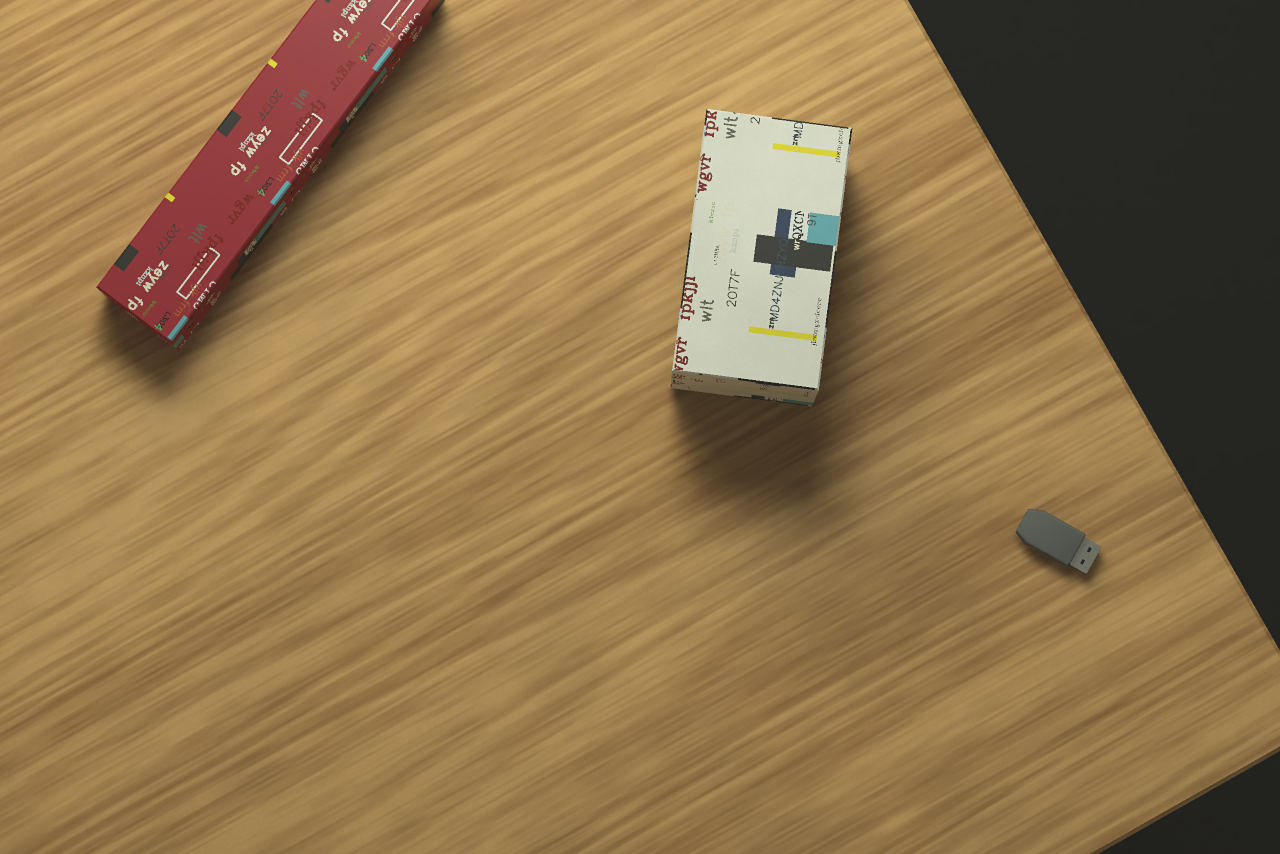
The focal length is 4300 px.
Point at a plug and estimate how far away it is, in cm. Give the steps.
Pixel: (1057, 540)
Opposite edges: (1022, 520), (1093, 560)
Size in the image = √((1093 − 1022)² + (560 − 520)²) = 81 px
Actual size ≈ 3.6 cm
Distance from the camera = focal length × actual size / size in the image = 4300 × 3.6 / 81 = 191.1 cm
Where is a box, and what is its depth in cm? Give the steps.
Pixel: (761, 257)
Opposite edges: (743, 397), (779, 118)
Size in the image = √((779 − 743)² + (397 − 118)²) = 281 px
Actual size ≈ 12.5 cm
Distance from the camera = focal length × actual size / size in the image = 4300 × 12.5 / 281 = 191.3 cm
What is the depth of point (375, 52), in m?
1.919
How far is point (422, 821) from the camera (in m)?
1.924
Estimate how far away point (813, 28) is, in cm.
195.6
